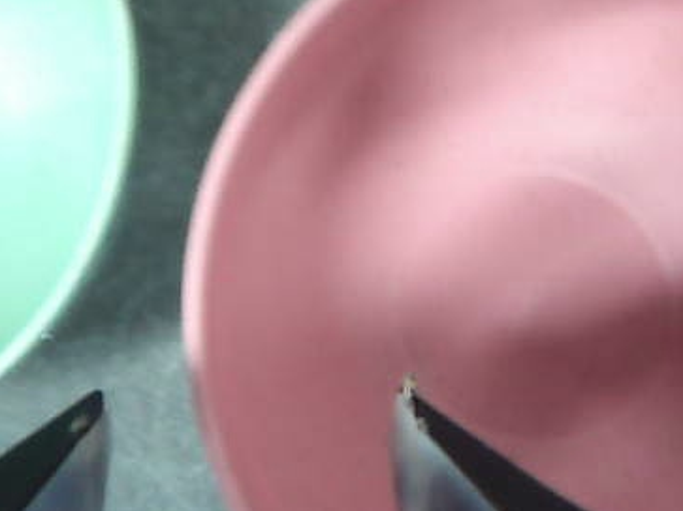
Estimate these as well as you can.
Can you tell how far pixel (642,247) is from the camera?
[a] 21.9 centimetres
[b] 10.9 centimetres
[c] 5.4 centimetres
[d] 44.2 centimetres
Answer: a
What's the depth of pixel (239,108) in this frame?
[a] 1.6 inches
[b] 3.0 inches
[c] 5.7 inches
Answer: c
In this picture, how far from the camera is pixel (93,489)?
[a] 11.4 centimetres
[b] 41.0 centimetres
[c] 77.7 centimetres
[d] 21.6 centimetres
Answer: a
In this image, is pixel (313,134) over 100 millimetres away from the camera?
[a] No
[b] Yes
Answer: b
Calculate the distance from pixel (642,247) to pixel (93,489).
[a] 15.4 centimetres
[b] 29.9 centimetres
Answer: a
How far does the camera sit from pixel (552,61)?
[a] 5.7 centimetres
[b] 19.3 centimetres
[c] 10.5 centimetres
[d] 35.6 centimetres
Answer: b
